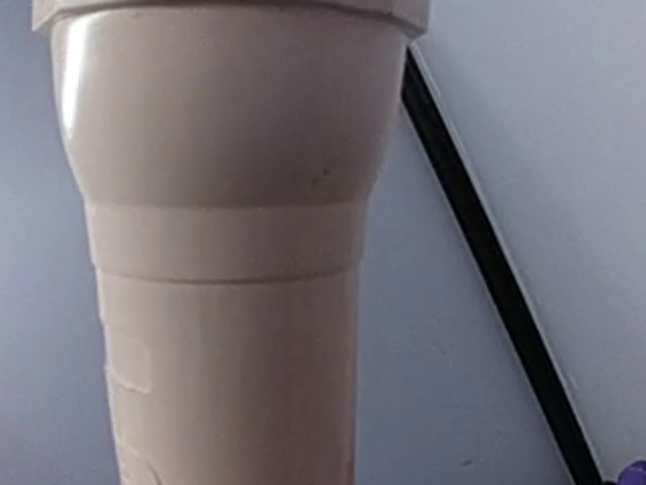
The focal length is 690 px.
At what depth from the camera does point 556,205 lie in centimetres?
75.8

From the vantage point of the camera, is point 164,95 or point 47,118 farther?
point 47,118

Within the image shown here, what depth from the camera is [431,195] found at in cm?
92.0

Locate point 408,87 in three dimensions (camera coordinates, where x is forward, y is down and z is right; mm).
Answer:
(912, -208, 113)

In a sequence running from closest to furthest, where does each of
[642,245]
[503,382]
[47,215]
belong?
[642,245], [47,215], [503,382]

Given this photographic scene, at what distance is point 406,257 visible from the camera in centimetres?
89.6

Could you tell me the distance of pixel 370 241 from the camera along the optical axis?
34.87 inches

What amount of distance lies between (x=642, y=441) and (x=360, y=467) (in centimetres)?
35.9

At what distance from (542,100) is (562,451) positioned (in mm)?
507

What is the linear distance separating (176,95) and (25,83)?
2.716ft

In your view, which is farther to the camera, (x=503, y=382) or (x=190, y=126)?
(x=503, y=382)

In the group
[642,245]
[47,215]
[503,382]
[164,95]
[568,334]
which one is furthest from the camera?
[503,382]

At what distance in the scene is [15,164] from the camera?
0.78 meters

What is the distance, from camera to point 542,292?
0.85m

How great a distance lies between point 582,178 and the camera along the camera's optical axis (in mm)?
700

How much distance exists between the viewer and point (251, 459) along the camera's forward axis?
0.262 ft

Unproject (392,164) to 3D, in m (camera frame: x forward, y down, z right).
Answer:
(0.909, -0.103, 0.091)

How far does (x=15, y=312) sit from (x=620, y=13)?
2.340 ft

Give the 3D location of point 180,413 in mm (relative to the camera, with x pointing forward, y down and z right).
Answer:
(79, 20, -17)

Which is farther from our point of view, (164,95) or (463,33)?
(463,33)

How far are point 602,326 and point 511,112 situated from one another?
275 mm

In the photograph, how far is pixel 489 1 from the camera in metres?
0.73

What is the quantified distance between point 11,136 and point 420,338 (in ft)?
1.89
